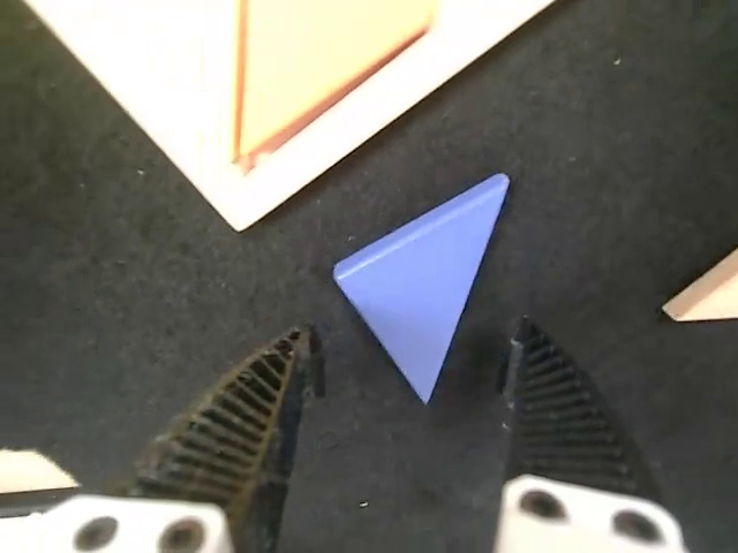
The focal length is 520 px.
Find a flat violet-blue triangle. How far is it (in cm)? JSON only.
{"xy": [428, 281], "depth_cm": 13.6}
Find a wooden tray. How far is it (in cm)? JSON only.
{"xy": [173, 104], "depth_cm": 11.5}
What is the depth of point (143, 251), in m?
0.137
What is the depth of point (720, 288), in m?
0.135
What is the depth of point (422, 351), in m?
0.146
